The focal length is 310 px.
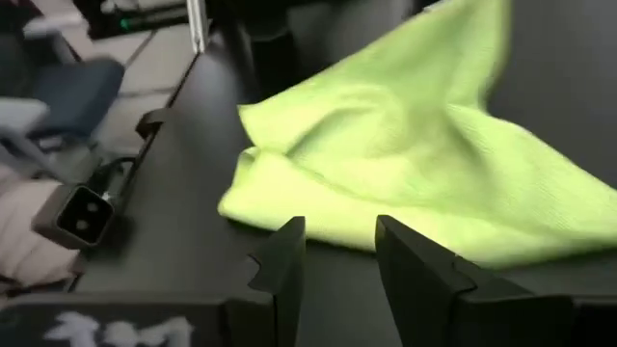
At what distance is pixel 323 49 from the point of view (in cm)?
40.2

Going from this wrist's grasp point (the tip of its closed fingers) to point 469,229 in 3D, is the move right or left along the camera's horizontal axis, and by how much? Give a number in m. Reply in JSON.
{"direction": "right", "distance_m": 0.096}

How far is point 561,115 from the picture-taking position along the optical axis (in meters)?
0.260

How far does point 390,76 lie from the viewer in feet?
0.963

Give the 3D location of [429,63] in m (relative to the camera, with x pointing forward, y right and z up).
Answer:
(0.281, 0.107, 0.103)

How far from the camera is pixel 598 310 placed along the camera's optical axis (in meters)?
0.034

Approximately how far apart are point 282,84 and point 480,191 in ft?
0.810

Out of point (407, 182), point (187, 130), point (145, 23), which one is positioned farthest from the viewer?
point (145, 23)

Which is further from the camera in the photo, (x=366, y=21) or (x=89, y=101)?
(x=89, y=101)

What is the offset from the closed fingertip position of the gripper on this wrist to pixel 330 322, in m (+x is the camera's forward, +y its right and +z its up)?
(0.089, 0.002, -0.075)

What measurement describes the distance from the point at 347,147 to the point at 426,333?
8.56 inches

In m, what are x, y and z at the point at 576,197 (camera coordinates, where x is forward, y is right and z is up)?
(0.201, 0.173, -0.014)

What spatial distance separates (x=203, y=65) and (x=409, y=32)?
0.972ft

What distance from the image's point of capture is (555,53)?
0.308m

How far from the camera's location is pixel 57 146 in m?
1.237

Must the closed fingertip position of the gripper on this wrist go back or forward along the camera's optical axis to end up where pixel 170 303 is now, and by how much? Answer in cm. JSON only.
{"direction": "back", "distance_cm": 7.5}

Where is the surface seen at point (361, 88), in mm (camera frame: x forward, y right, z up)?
(298, 48, 84)

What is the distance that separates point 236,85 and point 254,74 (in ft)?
0.087

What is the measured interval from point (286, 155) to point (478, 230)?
0.160 metres

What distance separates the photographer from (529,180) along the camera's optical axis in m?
0.213

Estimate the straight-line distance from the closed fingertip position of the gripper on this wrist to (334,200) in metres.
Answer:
0.131

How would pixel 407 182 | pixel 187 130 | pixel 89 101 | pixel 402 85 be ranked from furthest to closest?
pixel 89 101, pixel 187 130, pixel 402 85, pixel 407 182

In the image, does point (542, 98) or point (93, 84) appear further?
point (93, 84)

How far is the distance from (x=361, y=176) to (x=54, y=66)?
1754 mm

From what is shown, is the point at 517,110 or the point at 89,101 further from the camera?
the point at 89,101

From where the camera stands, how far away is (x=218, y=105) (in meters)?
0.374

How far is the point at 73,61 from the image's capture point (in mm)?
1444
